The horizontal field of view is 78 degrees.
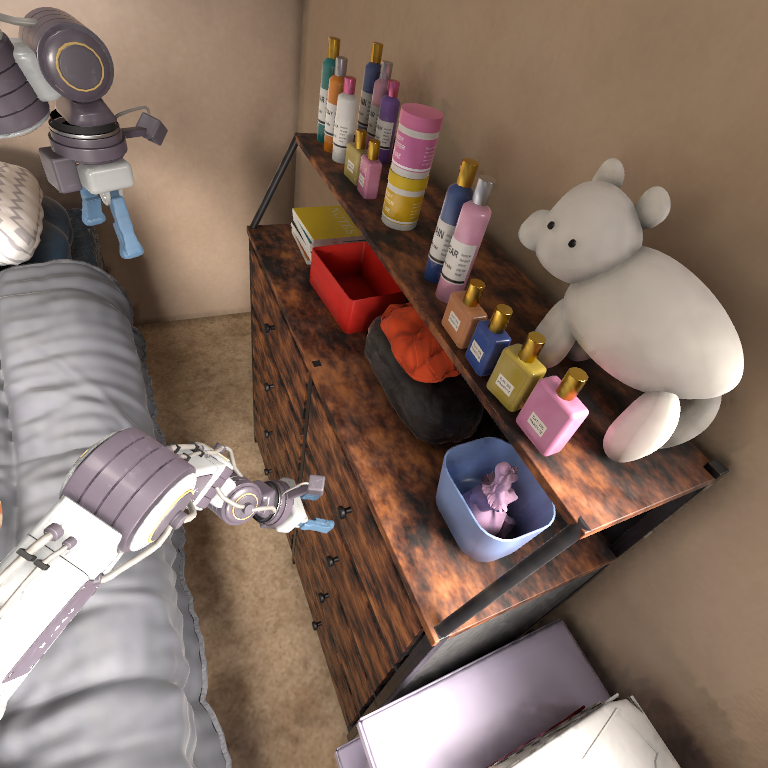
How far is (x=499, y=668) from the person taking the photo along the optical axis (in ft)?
2.724

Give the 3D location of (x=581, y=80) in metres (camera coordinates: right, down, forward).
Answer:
(0.290, -0.446, 0.697)

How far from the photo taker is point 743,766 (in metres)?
0.663

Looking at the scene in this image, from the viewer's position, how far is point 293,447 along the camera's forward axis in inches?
47.61

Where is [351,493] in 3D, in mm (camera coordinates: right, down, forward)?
(-57, 192, 834)

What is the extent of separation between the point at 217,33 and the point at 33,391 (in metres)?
1.295

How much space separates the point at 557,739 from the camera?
2.119ft

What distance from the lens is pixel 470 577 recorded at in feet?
2.241

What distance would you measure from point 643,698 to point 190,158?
6.727 ft

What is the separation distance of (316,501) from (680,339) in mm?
825

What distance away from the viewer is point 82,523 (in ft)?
1.205

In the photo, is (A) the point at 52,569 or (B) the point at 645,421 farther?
(B) the point at 645,421

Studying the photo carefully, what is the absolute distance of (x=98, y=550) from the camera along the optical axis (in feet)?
1.193

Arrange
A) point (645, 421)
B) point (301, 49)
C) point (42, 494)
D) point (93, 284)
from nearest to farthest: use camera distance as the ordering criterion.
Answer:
point (645, 421) → point (42, 494) → point (93, 284) → point (301, 49)

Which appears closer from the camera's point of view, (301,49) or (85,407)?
(85,407)

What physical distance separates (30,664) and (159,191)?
183.6 centimetres

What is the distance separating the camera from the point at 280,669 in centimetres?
135.7

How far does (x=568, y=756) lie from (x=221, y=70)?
201.8cm

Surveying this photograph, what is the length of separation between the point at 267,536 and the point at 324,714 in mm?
551

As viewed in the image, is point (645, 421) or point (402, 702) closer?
point (645, 421)

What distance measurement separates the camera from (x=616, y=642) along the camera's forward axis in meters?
0.835

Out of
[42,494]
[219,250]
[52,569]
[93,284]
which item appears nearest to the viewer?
[52,569]

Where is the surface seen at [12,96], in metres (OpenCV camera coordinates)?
(-0.320, -0.248, 0.409)
